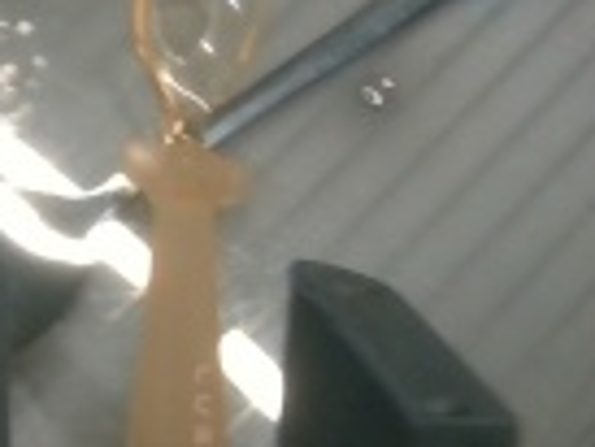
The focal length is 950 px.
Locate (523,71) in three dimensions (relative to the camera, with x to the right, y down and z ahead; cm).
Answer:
(4.5, -3.1, 21.5)

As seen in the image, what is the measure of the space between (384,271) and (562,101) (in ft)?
0.176

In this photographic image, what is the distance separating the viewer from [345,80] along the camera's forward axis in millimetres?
206

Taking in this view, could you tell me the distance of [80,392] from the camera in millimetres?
174

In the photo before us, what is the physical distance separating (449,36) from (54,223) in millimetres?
93

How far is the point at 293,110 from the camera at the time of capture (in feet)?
0.660

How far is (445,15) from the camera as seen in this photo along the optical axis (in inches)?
8.48

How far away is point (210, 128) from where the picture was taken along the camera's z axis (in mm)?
196

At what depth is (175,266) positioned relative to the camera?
176 mm

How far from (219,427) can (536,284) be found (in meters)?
0.070

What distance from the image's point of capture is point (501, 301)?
19.7 cm

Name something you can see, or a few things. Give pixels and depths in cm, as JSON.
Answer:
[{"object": "metal spoon", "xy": [6, 232], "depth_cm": 17.2}, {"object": "translucent orange plastic spoon", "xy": [180, 405], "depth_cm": 17.0}]

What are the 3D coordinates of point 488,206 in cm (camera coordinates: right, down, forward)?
(3.6, -0.3, 20.3)

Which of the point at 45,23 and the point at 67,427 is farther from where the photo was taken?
the point at 45,23

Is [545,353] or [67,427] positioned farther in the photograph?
[545,353]

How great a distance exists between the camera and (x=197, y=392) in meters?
0.171

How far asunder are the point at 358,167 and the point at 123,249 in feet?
0.166
